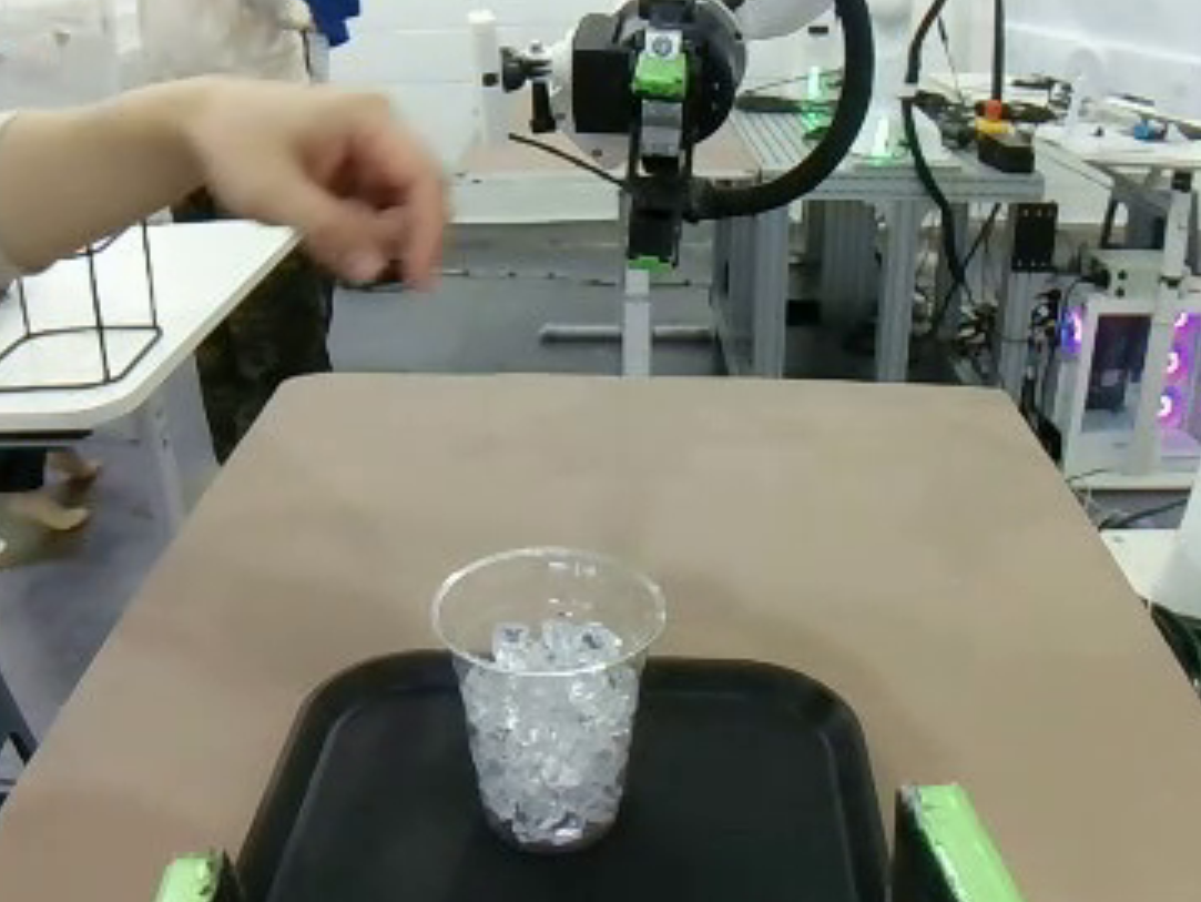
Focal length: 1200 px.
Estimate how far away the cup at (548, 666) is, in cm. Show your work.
Real span ~ 12.8 cm
Edges: (548, 547), (548, 850)
Span in pixels = 850 - 547 = 303 px
Depth = focal length * real span / span in pixels = 1200 * 12.8 / 303 = 50.7 cm
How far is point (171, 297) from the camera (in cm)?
112.4
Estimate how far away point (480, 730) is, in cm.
47.3
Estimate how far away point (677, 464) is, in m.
0.82
